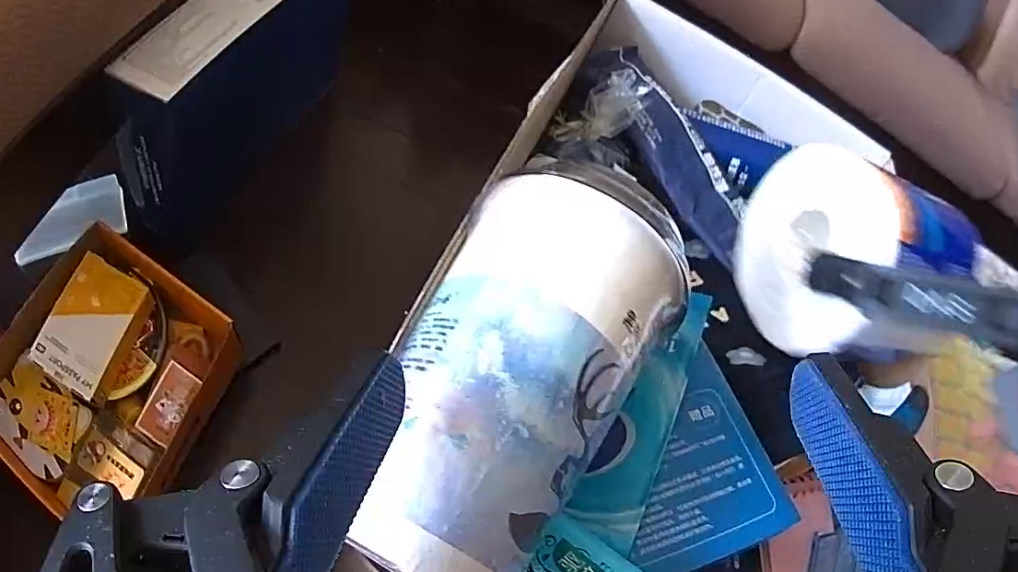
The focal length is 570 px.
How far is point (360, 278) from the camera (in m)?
0.720
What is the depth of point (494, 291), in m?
0.149
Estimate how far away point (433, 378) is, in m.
0.132
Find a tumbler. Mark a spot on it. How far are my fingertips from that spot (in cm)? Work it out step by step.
Where the fingertips would meet: pixel (593, 352), depth: about 13.1 cm
Tumbler: pixel (529, 377), depth: about 13.5 cm
Ahead = object depth - fingertip depth = 13.5 - 13.1 = 0.4 cm
Right of the fingertips: about -1.6 cm
Down from the fingertips: about 0.8 cm
Straight-line distance = sqrt(ahead^2 + right^2 + down^2) = sqrt(0.4^2 + (-1.6)^2 + 0.8^2) = 1.8 cm
